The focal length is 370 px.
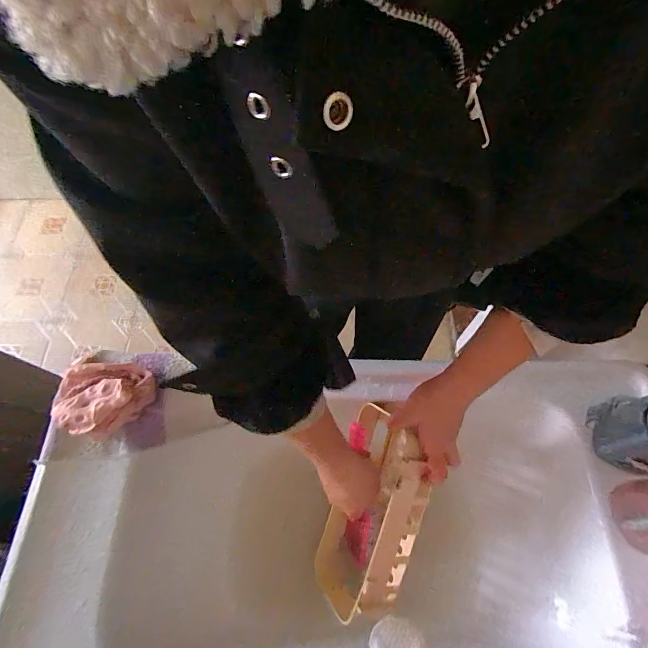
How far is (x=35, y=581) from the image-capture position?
40.0 centimetres

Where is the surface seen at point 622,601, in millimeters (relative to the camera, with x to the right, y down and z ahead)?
(323, 300, 403)

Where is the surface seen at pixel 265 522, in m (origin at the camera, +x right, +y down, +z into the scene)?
(-0.087, 0.294, 0.550)

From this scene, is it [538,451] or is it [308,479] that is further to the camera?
[308,479]

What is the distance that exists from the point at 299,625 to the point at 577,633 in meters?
0.329

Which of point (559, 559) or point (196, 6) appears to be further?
point (559, 559)

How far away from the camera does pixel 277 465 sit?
583 mm

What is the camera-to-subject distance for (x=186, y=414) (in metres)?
0.527

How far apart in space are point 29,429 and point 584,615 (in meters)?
1.187

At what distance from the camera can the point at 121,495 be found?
0.459 metres

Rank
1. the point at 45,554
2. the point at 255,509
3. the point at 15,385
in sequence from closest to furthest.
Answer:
the point at 45,554
the point at 255,509
the point at 15,385

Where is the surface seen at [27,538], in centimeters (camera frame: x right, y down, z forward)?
(-33.5, 24.3, 42.2)

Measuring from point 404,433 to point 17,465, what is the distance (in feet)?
3.287

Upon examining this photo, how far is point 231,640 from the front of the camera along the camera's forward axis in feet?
1.541

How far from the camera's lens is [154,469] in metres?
0.492

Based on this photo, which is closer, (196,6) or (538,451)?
(196,6)

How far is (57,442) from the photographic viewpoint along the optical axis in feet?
1.548

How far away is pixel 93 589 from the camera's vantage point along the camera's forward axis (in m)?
0.414

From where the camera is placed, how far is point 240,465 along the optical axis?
1.842 feet

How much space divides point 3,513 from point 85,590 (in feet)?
2.232

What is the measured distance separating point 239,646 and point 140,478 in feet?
0.804

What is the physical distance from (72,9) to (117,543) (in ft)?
1.698

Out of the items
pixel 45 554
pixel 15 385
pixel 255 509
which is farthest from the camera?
pixel 15 385
